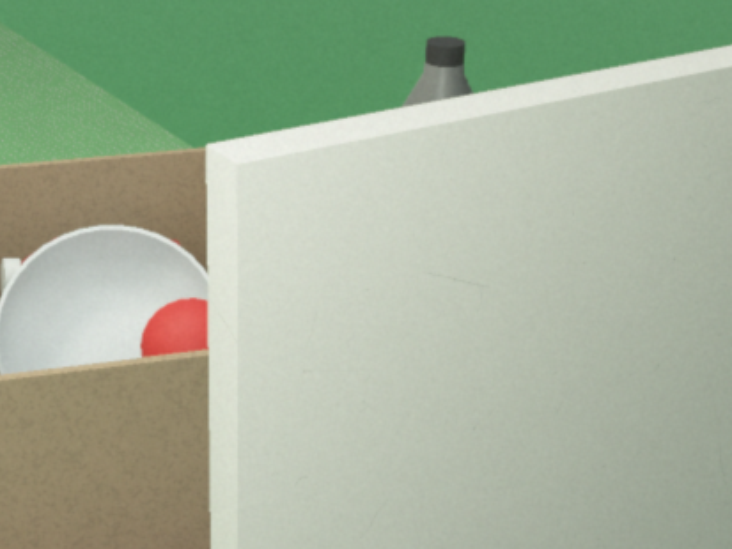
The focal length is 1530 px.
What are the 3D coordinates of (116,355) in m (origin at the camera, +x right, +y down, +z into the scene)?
(-0.192, 0.062, 1.167)

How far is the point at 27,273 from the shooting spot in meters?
1.141

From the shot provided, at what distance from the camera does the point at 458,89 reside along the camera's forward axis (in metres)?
1.168

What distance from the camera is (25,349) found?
1145 mm

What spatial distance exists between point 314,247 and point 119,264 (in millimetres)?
696

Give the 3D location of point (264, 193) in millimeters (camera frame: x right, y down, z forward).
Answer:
(-32, -26, 483)

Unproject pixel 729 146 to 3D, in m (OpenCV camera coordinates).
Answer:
(0.141, -0.050, 0.599)

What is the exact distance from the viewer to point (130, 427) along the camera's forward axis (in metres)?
0.993

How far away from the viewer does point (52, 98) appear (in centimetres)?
198.6

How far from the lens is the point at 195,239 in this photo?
1.366 m

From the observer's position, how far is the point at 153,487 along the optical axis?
3.338 feet

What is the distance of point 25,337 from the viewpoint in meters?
1.148

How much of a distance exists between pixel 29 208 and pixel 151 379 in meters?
0.375

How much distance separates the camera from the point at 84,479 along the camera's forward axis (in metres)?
0.997
